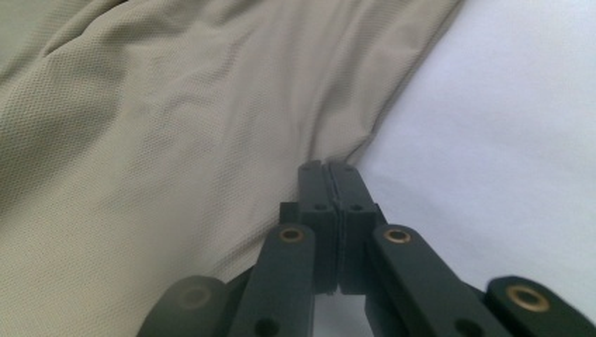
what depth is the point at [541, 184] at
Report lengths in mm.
116 mm
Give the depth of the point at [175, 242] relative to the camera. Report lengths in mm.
94 mm
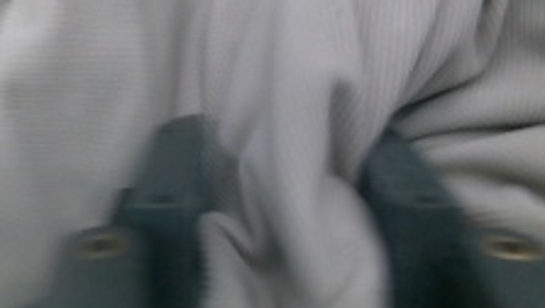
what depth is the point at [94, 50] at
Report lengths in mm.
104 mm
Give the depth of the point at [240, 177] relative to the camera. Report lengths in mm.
95 mm
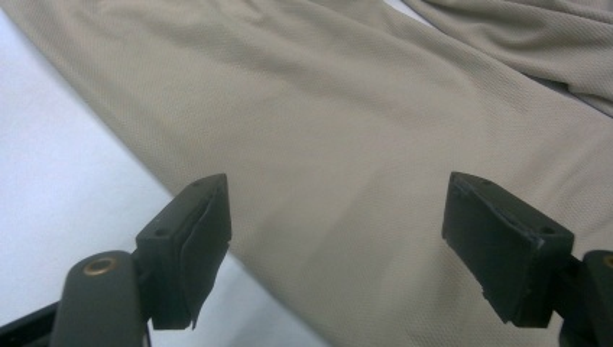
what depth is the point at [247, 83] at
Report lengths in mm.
170 mm
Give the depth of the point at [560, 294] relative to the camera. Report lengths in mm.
66 mm
